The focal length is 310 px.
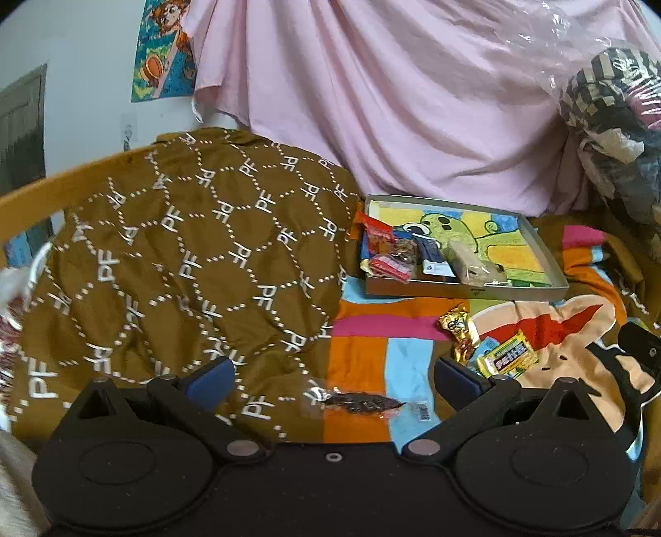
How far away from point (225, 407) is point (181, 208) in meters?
0.270

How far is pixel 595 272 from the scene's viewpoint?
16.62 inches

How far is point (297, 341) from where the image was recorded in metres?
0.341

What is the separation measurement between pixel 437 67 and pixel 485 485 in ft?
2.320

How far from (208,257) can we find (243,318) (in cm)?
9.3

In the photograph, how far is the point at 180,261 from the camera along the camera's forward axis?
35.6 centimetres

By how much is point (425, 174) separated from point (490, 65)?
32.0 cm

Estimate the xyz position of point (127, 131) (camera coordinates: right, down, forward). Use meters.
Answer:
(-0.573, -0.424, 0.635)

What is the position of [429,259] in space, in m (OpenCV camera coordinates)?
(0.141, -0.036, 0.437)

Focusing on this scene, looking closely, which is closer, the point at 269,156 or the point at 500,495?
the point at 500,495

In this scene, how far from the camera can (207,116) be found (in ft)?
2.011

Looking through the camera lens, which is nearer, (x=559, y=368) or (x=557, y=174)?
(x=559, y=368)

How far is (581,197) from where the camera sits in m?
0.559

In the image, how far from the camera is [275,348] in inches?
12.89

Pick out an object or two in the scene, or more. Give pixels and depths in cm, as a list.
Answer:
- gold wrapper [459, 335]: 39.1 cm
- red packet [378, 238]: 51.1 cm
- yellow-green pack [508, 355]: 36.6 cm
- beige bar [469, 262]: 40.5 cm
- brown patterned quilt [186, 256]: 35.8 cm
- shallow grey tray [537, 244]: 51.4 cm

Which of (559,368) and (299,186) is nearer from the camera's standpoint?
(559,368)

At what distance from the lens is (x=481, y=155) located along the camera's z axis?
22.43 inches

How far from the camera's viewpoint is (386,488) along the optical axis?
48 millimetres
